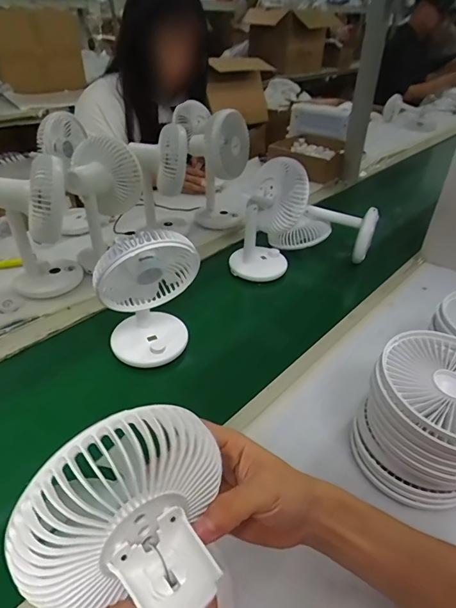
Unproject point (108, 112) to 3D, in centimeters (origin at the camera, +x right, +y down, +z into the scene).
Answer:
(-31.2, -49.9, 104.2)

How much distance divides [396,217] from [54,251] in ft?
2.870

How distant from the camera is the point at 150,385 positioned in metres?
0.593

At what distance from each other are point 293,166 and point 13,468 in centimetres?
59.8

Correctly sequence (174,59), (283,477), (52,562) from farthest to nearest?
(174,59) → (283,477) → (52,562)

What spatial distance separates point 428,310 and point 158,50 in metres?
0.898

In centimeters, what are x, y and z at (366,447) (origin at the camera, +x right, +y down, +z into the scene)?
(14.7, 15.4, 42.7)

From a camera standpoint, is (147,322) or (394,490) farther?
(147,322)

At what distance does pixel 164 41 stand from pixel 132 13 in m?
0.092

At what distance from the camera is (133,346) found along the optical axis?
1.894 feet

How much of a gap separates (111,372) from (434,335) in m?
0.423

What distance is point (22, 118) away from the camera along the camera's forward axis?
205.1 centimetres

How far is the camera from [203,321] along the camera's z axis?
779 millimetres

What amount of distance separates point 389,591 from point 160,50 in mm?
1151

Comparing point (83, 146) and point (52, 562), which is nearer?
point (52, 562)

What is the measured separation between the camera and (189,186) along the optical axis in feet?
3.488

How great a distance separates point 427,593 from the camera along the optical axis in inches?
11.56

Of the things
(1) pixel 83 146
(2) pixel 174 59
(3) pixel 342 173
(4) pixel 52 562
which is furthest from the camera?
(3) pixel 342 173

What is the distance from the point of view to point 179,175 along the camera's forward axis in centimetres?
74.2

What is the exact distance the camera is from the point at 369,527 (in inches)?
11.98

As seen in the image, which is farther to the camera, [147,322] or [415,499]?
[147,322]

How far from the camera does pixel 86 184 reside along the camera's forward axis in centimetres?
64.5

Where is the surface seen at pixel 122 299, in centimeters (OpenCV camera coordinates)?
(-14.4, -0.7, 54.3)
